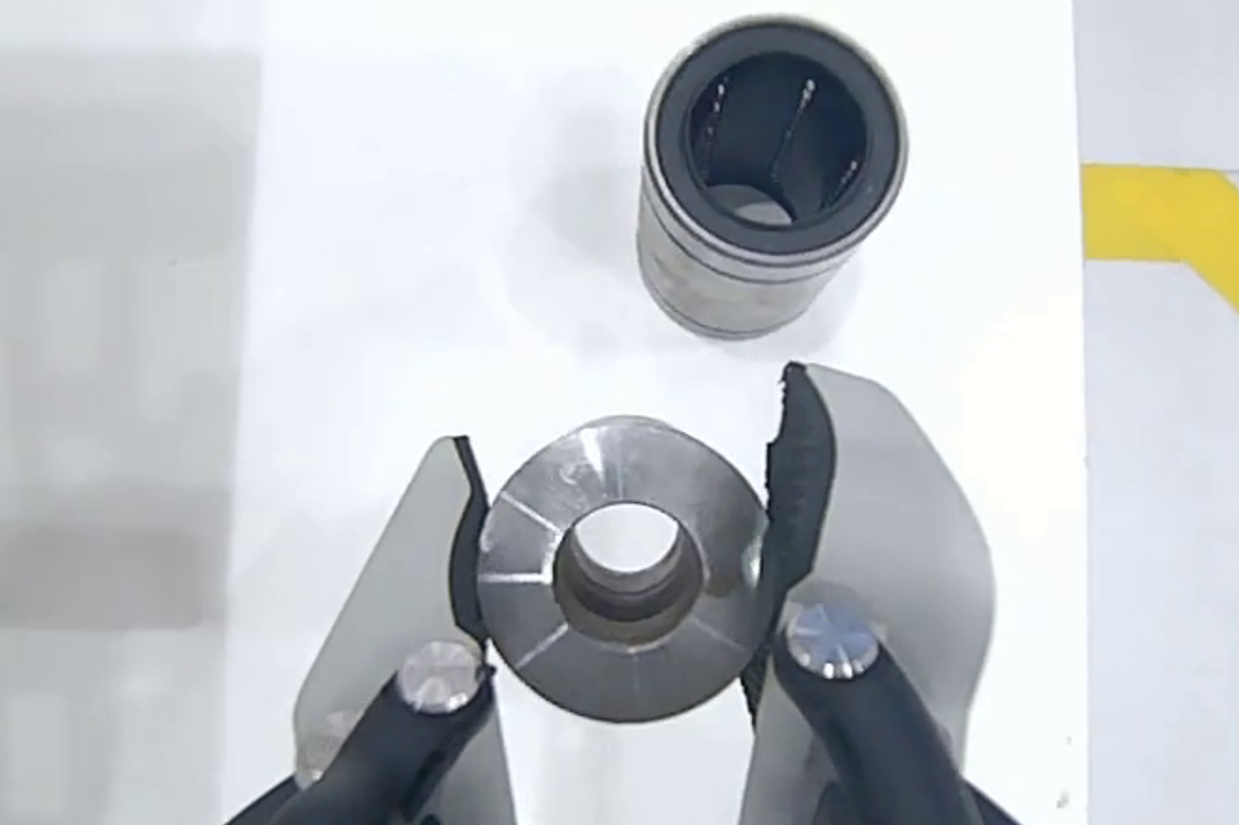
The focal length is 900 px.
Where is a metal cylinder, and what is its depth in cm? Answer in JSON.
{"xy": [775, 134], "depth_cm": 21.0}
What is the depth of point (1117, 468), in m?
0.836
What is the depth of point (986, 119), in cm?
24.3
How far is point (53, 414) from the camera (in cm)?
23.6
